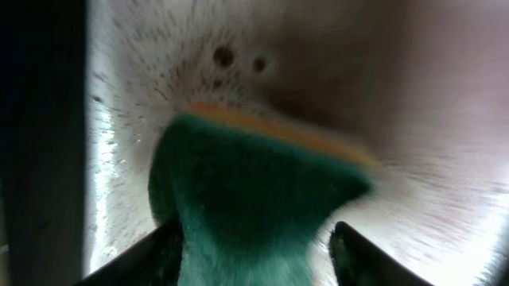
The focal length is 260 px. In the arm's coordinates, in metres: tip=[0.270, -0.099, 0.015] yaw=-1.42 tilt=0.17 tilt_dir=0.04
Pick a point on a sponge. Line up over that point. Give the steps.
Sponge: at (247, 191)
Going straight down, the gripper lands at: (253, 234)
Offset right in the picture ~ -0.002 m
Offset up in the picture ~ 0.019 m
Picture right, in the arm's axes = (cos(yaw), sin(yaw)) = (cos(-1.42), sin(-1.42)) = (0.150, -0.989)
Picture up, in the arm's axes = (-sin(yaw), cos(yaw)) = (0.989, 0.150)
Move = offset right * picture right + offset up * picture up = -0.002 * (0.150, -0.989) + 0.019 * (0.989, 0.150) = (0.018, 0.005) m
Target = tip + move = (0.270, -0.099) + (0.018, 0.005) = (0.288, -0.094) m
Distance to move = sqrt(0.018**2 + 0.005**2) = 0.019 m
Already lined up (within 0.02 m)? 0.019 < 0.02, so yes
